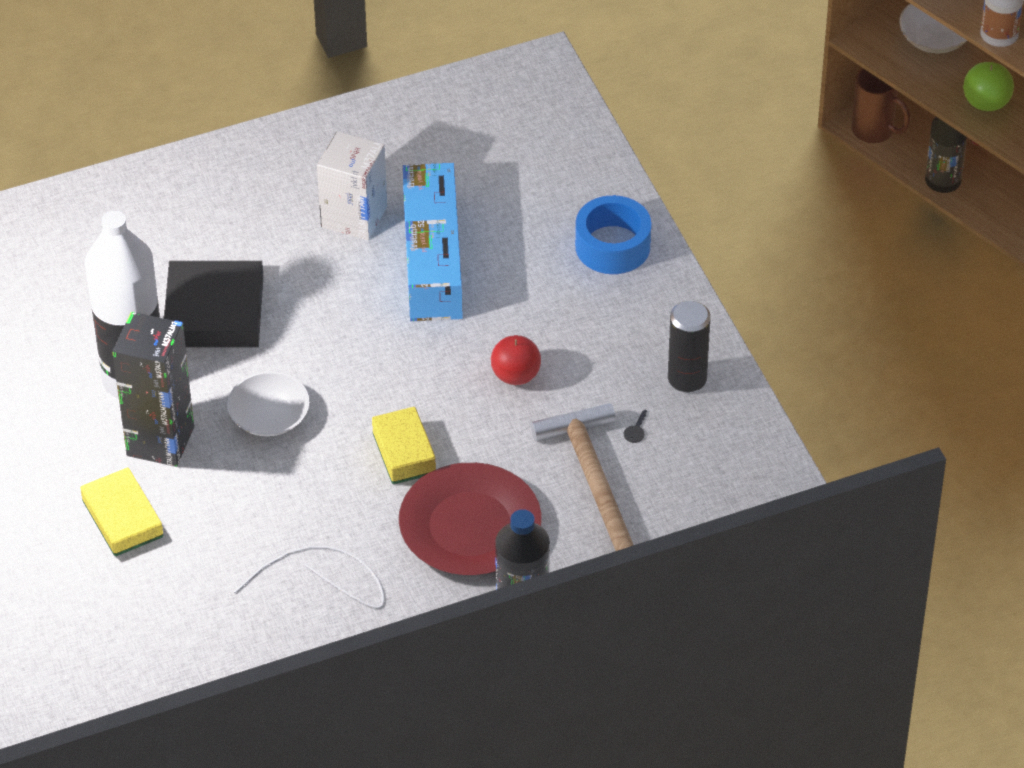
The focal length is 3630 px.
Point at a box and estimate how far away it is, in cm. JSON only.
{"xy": [432, 242], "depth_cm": 495.0}
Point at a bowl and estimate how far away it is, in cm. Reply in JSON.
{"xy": [268, 403], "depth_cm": 485.4}
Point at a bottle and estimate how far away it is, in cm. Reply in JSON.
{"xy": [521, 550], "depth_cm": 454.3}
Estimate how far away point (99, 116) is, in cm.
610.8
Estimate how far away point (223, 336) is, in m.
4.905
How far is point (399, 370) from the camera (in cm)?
489.5
